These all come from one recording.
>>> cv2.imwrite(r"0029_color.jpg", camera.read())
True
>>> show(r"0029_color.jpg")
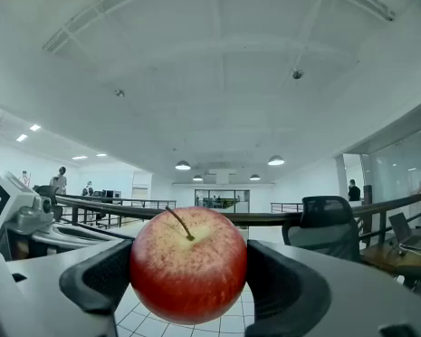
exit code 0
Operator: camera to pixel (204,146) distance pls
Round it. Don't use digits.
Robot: Seventeen feet.
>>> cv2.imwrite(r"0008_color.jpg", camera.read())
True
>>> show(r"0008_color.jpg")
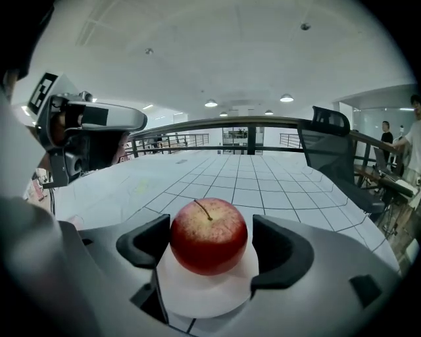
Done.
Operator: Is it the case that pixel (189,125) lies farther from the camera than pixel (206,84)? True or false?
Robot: False.
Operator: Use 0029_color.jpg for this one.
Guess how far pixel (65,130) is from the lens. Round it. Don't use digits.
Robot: Six feet.
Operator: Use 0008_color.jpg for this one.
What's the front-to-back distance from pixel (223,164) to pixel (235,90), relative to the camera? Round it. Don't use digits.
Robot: Eleven feet.
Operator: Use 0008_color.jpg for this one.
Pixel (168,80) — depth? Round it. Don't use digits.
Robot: Nine feet.
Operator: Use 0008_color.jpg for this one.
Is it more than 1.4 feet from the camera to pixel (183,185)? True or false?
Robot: False.
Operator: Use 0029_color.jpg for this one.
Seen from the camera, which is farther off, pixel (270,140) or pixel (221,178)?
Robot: Pixel (221,178).
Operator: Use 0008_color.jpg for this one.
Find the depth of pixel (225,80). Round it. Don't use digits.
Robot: Eleven feet.
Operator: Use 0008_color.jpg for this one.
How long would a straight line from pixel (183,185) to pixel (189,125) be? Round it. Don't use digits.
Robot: Two feet.
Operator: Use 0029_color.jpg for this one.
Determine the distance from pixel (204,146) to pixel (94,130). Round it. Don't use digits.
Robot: Twelve feet.
